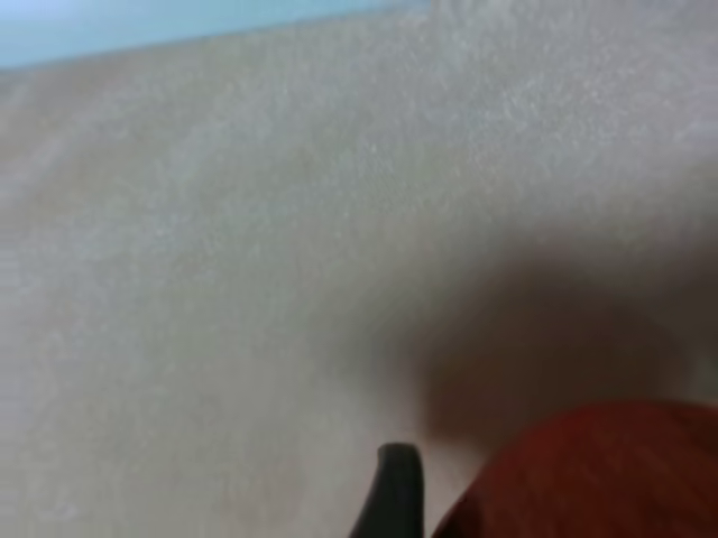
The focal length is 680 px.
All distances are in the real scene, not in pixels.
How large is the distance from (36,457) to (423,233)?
9.8 cm

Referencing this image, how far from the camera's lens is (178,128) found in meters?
0.123

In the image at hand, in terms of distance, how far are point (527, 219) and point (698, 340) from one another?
0.155 feet

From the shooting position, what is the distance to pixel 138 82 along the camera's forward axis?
0.398 feet

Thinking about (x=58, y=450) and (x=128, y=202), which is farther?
(x=58, y=450)

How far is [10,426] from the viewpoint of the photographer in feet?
0.483

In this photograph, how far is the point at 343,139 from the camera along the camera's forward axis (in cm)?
12.4

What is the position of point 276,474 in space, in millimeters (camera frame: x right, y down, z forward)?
(-20, 45, 153)

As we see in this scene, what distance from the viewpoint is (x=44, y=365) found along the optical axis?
14.1cm

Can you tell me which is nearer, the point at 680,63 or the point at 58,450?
the point at 680,63

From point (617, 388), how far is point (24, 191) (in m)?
0.126

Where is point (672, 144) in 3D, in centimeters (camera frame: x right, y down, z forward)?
(5.6, -2.4, 12.5)

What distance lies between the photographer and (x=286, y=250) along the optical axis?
0.132 metres

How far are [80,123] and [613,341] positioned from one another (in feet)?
0.369

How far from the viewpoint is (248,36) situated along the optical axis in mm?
119

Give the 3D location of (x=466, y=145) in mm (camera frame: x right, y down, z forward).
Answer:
(18, -24, 125)

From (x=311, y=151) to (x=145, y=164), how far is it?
0.031 m

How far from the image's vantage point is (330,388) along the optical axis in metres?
0.144

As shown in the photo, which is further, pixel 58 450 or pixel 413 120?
pixel 58 450

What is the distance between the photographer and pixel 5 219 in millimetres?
129
